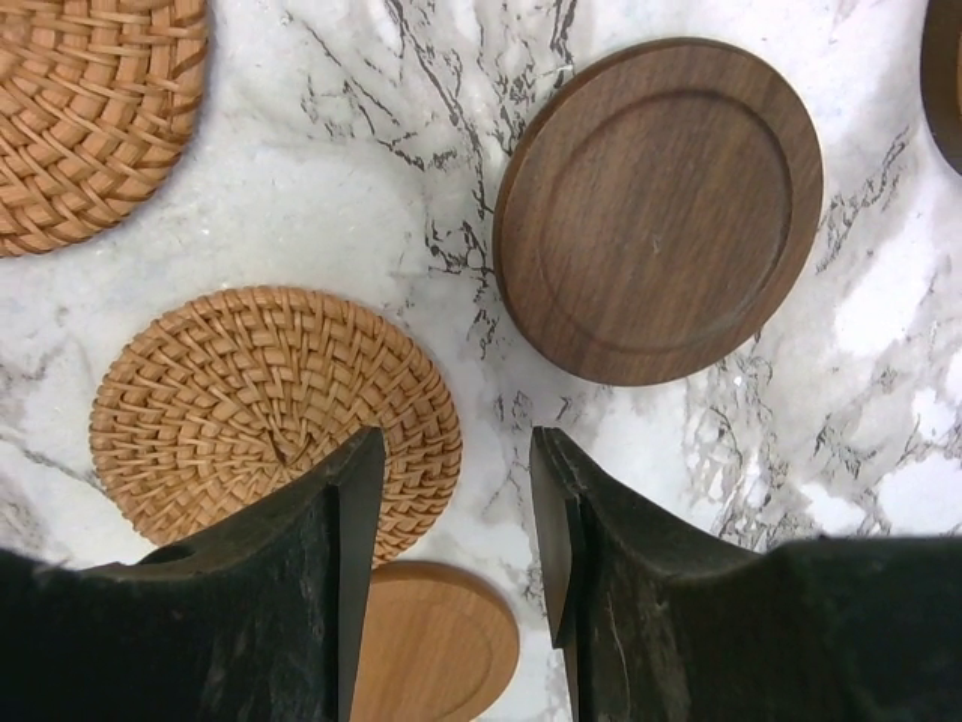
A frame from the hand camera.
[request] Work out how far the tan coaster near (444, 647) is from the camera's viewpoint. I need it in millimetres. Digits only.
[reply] 213
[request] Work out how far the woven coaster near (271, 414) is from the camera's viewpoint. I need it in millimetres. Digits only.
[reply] 158
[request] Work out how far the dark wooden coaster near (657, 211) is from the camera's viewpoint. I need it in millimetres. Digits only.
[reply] 150
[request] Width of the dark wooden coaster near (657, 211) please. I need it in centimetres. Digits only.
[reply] 8.8
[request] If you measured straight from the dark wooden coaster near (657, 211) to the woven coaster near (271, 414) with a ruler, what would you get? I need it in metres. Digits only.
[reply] 0.114
